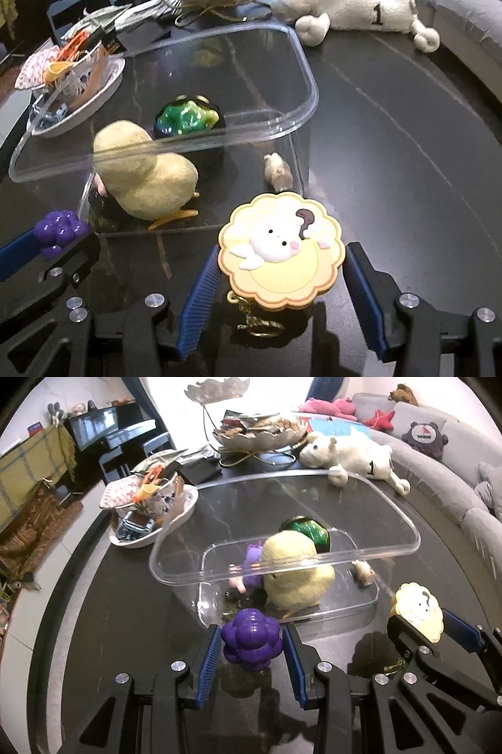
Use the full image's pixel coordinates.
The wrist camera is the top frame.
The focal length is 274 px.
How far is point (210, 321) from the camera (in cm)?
15.6
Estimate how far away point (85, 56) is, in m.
0.30
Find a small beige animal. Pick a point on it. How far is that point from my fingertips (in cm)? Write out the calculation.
Where the fingertips would meet: at (284, 249), depth ≈ 12.9 cm
Small beige animal: at (279, 171), depth ≈ 20.2 cm
Ahead = object depth - fingertip depth = 20.2 - 12.9 = 7.3 cm
Right of the fingertips ≈ -0.3 cm
Down from the fingertips ≈ -3.8 cm
Straight-line distance = √(ahead² + right² + down²) = √(7.3² + (-0.3)² + (-3.8)²) = 8.2 cm
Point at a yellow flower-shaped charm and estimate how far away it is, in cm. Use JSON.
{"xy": [281, 254], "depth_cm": 11.2}
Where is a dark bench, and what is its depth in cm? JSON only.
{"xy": [423, 173], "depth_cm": 21.9}
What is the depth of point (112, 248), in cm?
19.2
